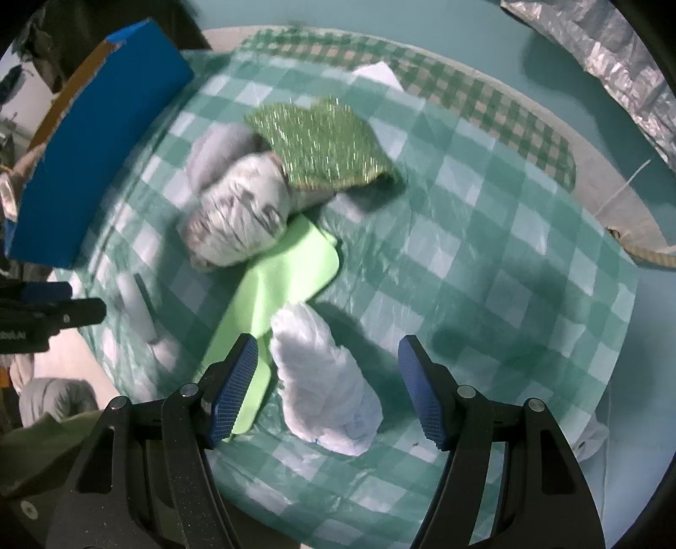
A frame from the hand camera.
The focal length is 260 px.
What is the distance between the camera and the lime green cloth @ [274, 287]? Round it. About 6 inches from the camera.
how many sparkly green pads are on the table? just one
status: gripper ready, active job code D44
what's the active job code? D44
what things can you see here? a crumpled white wad, a lime green floppy item, a sparkly green pad, a greyish bundle and a blue-sided box, on and around a checked table cover.
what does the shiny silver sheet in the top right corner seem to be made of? metallic foil
